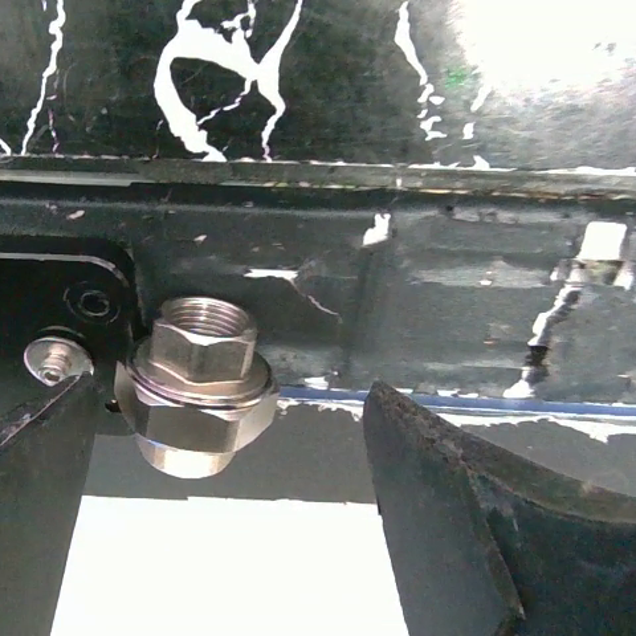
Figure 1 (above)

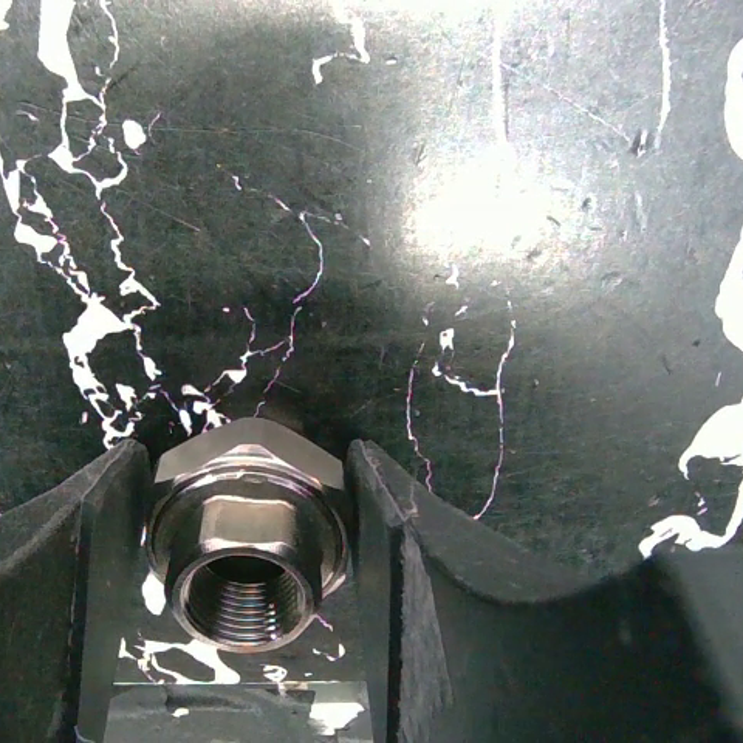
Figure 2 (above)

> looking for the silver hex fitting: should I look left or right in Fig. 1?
left
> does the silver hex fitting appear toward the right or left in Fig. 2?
left
